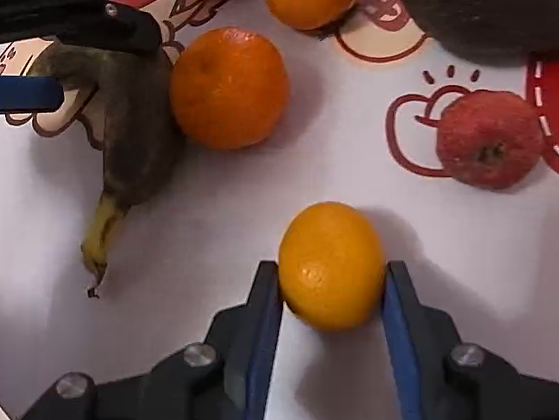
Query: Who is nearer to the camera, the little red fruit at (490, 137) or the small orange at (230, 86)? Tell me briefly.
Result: Closer: the little red fruit
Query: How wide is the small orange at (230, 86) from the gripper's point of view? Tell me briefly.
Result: It measures about 4.4 centimeters.
